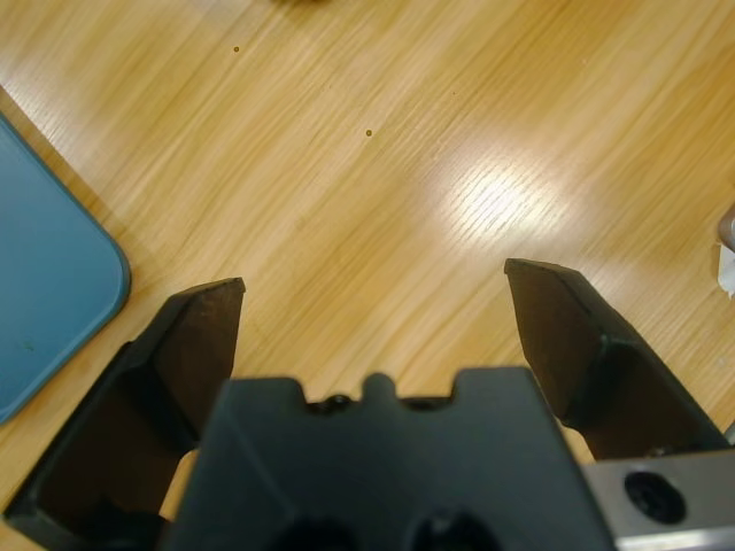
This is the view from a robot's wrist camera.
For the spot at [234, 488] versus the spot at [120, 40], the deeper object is the spot at [120, 40].
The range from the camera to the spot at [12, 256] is 218 millimetres.
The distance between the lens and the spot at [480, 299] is 226 millimetres.
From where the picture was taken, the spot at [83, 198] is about 218 millimetres away.
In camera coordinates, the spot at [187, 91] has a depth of 213 millimetres.
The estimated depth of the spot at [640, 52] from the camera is 215 millimetres.
